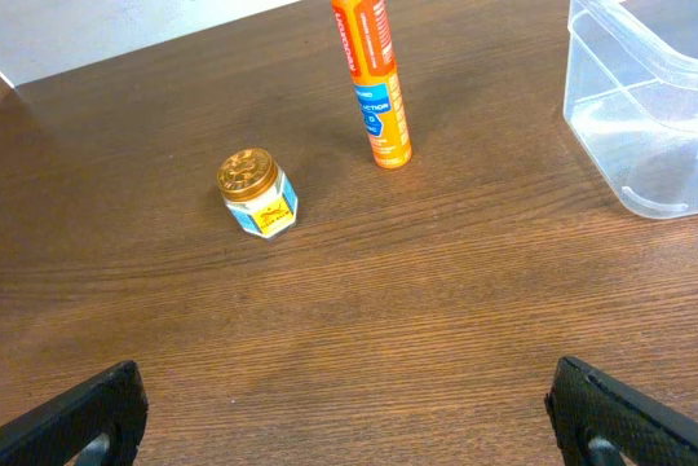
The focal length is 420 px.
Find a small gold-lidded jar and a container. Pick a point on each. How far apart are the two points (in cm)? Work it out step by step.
Small gold-lidded jar: at (253, 183), depth ≈ 26.1 cm
Container: at (366, 56), depth ≈ 23.9 cm
Gap across the image ≈ 9.8 cm
Depth gap = 26.1 − 23.9 = 2.2 cm
Distance = √(gap across the image² + depth gap²) = √(9.8² + 2.2²) = 10.0 cm
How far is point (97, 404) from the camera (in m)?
0.078
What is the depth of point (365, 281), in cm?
25.3
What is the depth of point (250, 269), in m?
0.282
